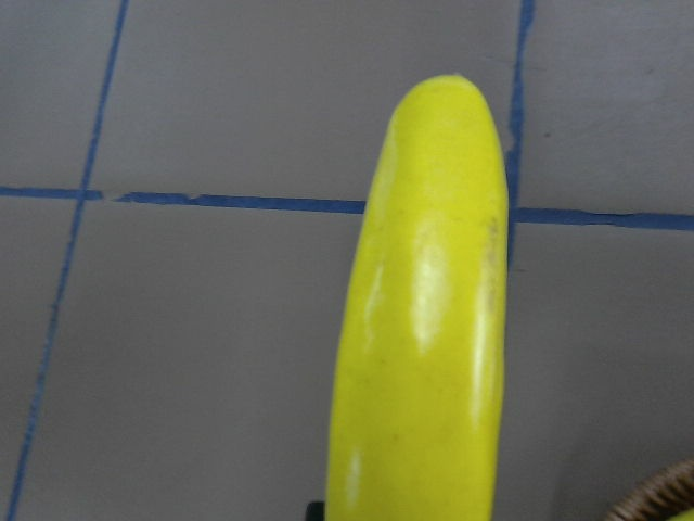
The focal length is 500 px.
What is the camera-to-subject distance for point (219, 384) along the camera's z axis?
0.395 meters

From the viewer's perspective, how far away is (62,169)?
1.658 ft

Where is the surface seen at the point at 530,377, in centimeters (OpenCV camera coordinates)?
(11.5, 7.5, 31.7)

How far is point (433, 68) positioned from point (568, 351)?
226mm

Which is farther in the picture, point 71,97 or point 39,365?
point 71,97

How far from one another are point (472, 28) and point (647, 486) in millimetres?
319

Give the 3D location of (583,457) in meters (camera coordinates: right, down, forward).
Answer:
(0.140, 0.118, 0.298)

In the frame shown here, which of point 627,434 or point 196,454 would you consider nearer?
point 627,434

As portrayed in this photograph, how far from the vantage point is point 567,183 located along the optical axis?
33.2 cm

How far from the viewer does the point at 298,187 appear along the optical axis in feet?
1.326

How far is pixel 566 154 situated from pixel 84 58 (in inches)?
19.20

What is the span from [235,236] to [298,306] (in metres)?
0.085

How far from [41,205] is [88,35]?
7.45 inches

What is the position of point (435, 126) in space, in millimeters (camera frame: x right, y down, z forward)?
(26, -40, 153)

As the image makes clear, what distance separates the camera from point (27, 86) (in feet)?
1.811

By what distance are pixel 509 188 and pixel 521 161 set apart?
2.0 cm

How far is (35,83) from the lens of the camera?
0.549 m

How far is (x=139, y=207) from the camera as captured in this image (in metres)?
0.459

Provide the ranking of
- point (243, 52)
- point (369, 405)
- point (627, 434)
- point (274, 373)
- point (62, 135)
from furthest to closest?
point (62, 135), point (243, 52), point (274, 373), point (627, 434), point (369, 405)

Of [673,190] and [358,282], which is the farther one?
[673,190]

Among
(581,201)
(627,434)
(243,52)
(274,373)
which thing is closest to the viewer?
(627,434)

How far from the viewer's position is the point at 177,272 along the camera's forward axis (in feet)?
1.412

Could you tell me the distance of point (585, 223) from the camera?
32.4cm
